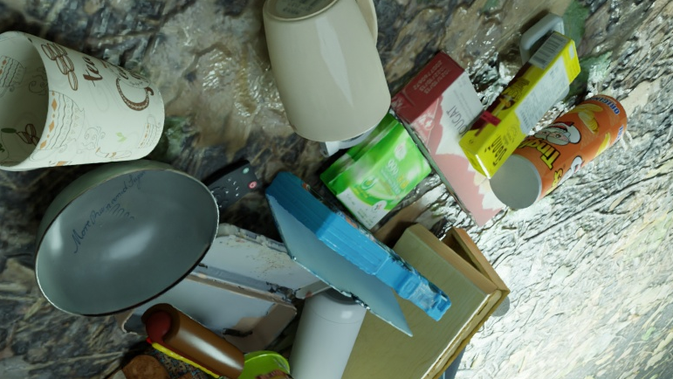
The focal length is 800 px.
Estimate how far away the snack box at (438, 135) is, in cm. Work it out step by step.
Edge pixels: (411, 78), (503, 208)
Real span: about 17.0 cm
Apparent span = sqrt((503 - 411)^2 + (208 - 78)^2) = 159 px
Depth = focal length * real span / apparent span = 800 * 17.0 / 159 = 85.5 cm
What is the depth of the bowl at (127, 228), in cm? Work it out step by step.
Edge pixels: (37, 236), (215, 236)
Real span: about 13.8 cm
Apparent span = 215 - 37 = 178 px
Depth = focal length * real span / apparent span = 800 * 13.8 / 178 = 62.0 cm
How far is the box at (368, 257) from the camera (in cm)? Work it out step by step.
Edge pixels: (265, 188), (437, 320)
Real span: about 21.7 cm
Apparent span = sqrt((437 - 265)^2 + (320 - 188)^2) = 217 px
Depth = focal length * real span / apparent span = 800 * 21.7 / 217 = 80.0 cm
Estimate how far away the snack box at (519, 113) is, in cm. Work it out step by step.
Edge pixels: (575, 44), (471, 164)
Real span: about 16.0 cm
Apparent span = sqrt((575 - 471)^2 + (164 - 44)^2) = 159 px
Depth = focal length * real span / apparent span = 800 * 16.0 / 159 = 80.5 cm
